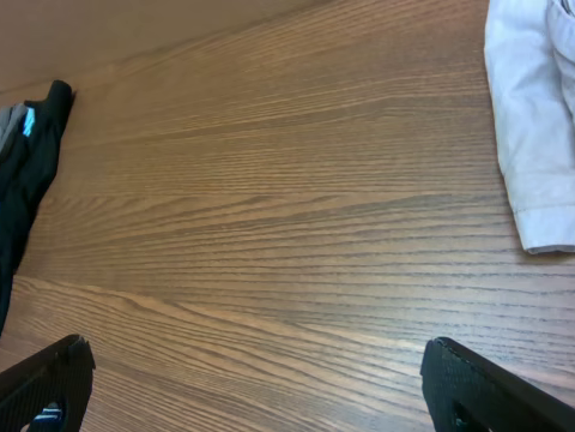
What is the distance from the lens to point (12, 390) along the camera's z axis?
0.063 meters

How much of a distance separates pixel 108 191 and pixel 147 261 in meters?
0.143

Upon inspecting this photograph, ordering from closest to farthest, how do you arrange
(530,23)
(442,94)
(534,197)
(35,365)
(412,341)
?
(35,365) → (534,197) → (412,341) → (530,23) → (442,94)

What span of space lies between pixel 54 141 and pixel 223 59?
322 mm

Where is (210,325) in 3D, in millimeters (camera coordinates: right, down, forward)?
(-75, 106, 371)

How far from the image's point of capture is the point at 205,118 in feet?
1.596

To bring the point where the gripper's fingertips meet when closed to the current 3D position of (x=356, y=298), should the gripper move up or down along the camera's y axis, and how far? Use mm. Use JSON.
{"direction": "down", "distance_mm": 33}

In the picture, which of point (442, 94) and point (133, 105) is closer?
point (442, 94)

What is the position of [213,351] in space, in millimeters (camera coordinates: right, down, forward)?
(-69, 126, 359)

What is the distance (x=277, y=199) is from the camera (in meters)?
0.394

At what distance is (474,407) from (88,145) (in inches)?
24.67

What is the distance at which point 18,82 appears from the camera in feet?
2.461

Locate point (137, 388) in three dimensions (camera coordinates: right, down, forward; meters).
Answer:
(-0.151, 0.173, 0.379)

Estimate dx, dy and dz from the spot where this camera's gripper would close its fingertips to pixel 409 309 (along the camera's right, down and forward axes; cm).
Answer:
(10.0, 3.7, 21.1)

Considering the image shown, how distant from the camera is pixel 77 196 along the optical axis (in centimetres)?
54.3

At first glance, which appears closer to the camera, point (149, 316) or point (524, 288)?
point (524, 288)

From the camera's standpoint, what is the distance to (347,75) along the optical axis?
41.7 cm

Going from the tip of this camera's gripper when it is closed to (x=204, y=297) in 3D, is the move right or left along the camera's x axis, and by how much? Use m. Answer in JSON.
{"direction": "left", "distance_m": 0.076}

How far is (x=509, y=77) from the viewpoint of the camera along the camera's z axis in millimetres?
310

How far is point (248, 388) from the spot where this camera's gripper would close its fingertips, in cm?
26.5

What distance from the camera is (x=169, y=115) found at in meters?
0.519

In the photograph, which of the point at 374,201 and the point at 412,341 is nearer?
the point at 412,341

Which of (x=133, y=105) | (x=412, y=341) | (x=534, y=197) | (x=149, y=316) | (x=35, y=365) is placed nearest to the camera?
(x=35, y=365)

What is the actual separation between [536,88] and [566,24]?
0.043m

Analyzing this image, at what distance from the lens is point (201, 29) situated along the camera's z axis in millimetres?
541

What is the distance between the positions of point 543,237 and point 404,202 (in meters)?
0.104

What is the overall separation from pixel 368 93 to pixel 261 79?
14.0 cm
